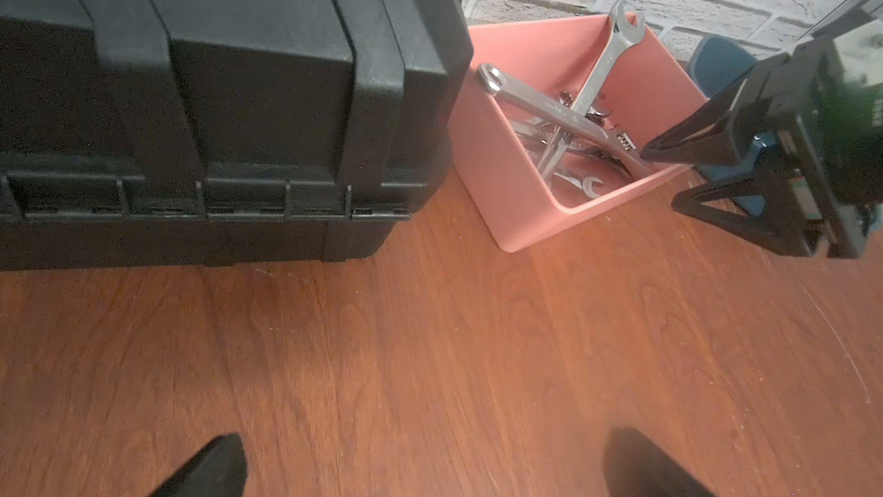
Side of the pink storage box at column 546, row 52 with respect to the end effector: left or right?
right
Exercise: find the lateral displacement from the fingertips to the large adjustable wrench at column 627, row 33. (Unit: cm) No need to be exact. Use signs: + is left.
-19
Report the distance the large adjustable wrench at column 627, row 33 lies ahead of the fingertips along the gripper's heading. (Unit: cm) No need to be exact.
35
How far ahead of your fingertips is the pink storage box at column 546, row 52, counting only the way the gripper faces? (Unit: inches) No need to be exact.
13
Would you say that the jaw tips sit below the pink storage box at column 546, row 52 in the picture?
yes
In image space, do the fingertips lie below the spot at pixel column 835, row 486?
no
